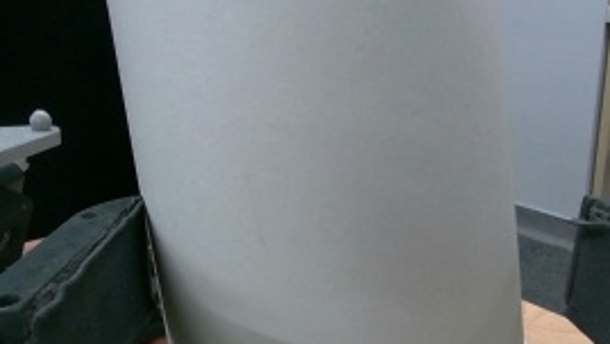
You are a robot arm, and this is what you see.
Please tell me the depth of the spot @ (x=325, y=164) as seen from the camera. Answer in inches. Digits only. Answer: 2.4
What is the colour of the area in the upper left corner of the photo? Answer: The area in the upper left corner is black.
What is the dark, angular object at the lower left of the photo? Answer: It appears to be one of the gripper's fingers.
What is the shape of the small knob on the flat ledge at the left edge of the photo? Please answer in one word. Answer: Round
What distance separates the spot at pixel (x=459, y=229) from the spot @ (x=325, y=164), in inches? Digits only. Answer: 0.9
